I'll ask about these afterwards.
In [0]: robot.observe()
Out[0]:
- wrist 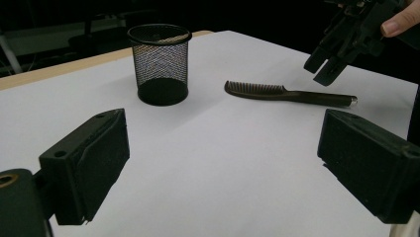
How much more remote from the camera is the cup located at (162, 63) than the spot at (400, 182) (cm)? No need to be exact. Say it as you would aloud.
Twenty-three centimetres.

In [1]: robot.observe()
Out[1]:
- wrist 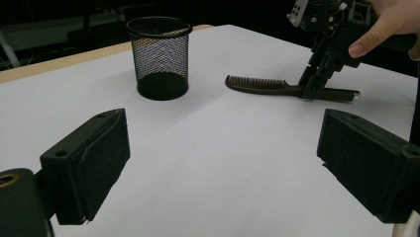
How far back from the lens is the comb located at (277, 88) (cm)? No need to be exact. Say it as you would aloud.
Thirty-six centimetres.

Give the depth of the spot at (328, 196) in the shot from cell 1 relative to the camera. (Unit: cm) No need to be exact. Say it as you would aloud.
Twenty-two centimetres.

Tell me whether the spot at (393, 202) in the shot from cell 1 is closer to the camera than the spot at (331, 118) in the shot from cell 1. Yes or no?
Yes.

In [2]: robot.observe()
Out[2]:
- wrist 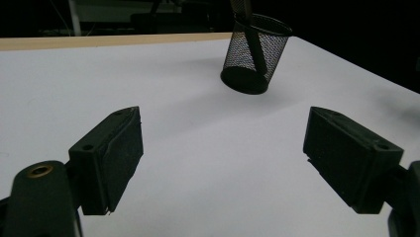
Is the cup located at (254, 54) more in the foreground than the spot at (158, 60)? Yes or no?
Yes.

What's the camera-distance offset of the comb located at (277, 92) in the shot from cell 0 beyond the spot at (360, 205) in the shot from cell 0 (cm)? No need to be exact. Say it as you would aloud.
Sixteen centimetres.

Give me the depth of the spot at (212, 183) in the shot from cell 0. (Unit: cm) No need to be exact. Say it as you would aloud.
Twenty-three centimetres.

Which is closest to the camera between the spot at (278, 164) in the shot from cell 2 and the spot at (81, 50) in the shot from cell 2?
The spot at (278, 164) in the shot from cell 2.

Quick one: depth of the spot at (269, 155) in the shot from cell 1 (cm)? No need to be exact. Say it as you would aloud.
Twenty-five centimetres.

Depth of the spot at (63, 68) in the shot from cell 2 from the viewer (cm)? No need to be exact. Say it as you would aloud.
Twenty-nine centimetres.

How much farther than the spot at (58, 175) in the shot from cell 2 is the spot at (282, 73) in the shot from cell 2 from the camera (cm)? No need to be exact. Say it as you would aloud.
Thirty-seven centimetres.

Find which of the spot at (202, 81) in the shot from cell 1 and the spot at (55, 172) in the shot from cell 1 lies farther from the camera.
The spot at (202, 81) in the shot from cell 1.

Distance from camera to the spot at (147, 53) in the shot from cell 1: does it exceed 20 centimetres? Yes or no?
Yes.

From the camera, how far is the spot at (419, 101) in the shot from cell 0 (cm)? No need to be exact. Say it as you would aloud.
Forty centimetres.

